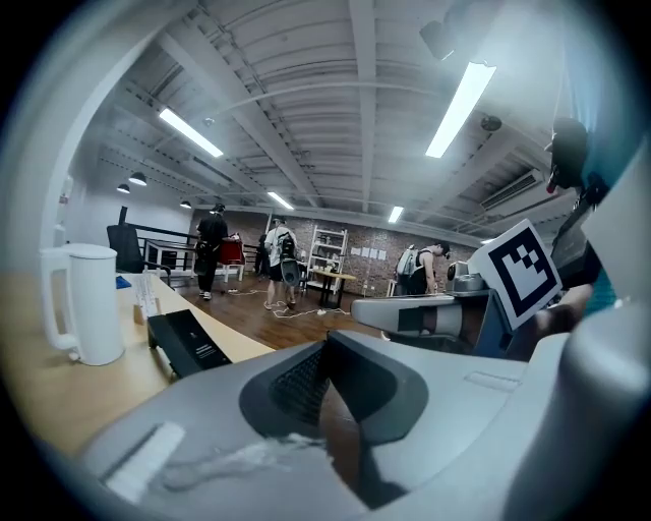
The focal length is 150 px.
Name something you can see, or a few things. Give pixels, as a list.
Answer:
- table (42, 397)

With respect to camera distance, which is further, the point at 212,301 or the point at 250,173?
the point at 250,173

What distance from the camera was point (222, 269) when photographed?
3.85 metres

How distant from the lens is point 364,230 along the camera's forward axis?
491.5cm

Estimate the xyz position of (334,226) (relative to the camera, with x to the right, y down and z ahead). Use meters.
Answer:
(0.221, -1.003, 5.056)

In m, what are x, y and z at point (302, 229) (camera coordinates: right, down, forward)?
(-0.847, -0.921, 5.145)

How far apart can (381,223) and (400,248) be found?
1.01 m

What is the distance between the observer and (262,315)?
7.034 ft

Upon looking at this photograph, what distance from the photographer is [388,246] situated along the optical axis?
15.526 feet

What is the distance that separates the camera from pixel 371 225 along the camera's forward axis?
15.621ft

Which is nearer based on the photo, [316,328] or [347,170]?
[316,328]

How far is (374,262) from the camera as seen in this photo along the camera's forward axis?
478.3 centimetres

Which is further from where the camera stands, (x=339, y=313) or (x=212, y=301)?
(x=339, y=313)

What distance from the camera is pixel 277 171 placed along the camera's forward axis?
355.0cm

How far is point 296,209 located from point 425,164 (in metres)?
3.94

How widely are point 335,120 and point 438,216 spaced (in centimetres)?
378.4

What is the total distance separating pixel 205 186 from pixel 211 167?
4.682 ft

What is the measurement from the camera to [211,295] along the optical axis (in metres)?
2.29
